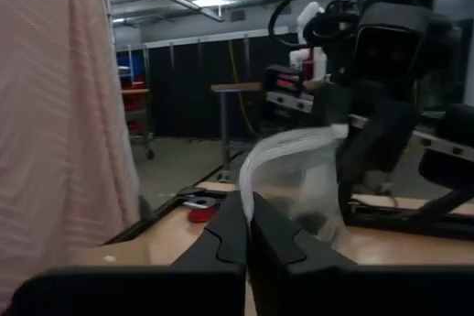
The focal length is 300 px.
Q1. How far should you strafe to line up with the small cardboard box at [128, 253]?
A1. About 14.5 cm to the left, I think.

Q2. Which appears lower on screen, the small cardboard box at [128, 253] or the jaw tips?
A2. The small cardboard box at [128, 253] is lower in the photo.

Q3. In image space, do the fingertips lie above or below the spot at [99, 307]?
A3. The fingertips appear above the spot at [99, 307] in the photo.

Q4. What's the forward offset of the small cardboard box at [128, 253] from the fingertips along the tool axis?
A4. About 25.9 cm.

